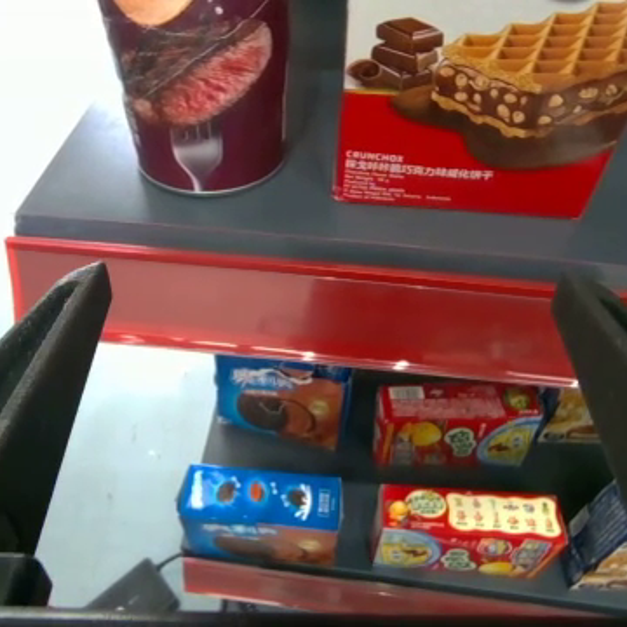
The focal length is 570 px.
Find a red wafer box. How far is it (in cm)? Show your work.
Location: (446, 530)
Opposite edges: (375, 525), (566, 538)
Size in pixels = sqrt((566 - 375)^2 + (538 - 525)^2) = 191 px
True size ≈ 15.2 cm
Depth = focal length * true size / size in pixels = 570 * 15.2 / 191 = 45.4 cm
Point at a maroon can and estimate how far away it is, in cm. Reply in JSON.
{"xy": [202, 49], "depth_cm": 19.4}
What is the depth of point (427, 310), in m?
0.213
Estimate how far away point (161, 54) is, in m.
0.196
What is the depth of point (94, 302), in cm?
11.8
